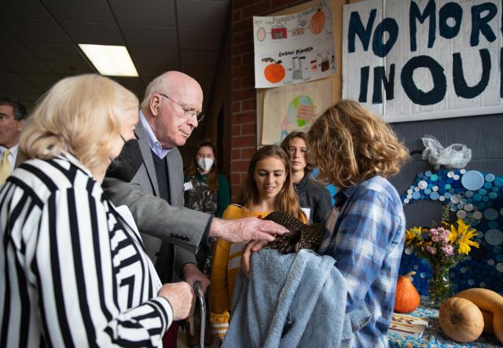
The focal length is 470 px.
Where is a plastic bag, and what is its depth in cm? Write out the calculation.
Pixel: (445, 153)
Edges: (424, 148), (469, 160)
Span in the image = sqrt((469 - 424)^2 + (160 - 148)^2) = 47 px
Actual span ≈ 20.4 cm
Depth = focal length * actual span / span in the image = 470 * 20.4 / 47 = 204.0 cm
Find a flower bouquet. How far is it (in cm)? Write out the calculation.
Pixel: (442, 252)
Edges: (434, 307), (448, 206)
Span in the image = sqrt((448 - 434)^2 + (307 - 206)^2) = 102 px
Actual span ≈ 41.2 cm
Depth = focal length * actual span / span in the image = 470 * 41.2 / 102 = 189.8 cm
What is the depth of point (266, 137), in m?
2.79
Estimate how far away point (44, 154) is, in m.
1.10
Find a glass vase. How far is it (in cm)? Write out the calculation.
Pixel: (439, 286)
Edges: (436, 307), (442, 266)
Span in the image = sqrt((442 - 436)^2 + (307 - 266)^2) = 41 px
Actual span ≈ 16.9 cm
Depth = focal length * actual span / span in the image = 470 * 16.9 / 41 = 193.7 cm
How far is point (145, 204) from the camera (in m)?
1.58
